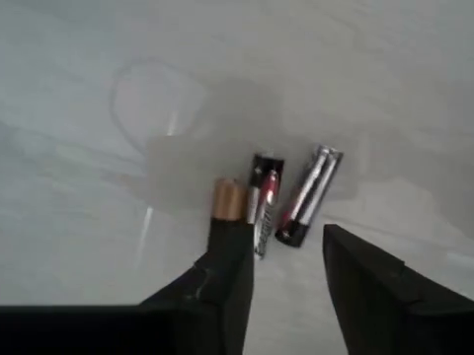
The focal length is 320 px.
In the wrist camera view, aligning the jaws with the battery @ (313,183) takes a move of 1.4 cm to the right and 0.1 cm up.
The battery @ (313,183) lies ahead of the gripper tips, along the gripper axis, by 4.2 cm.
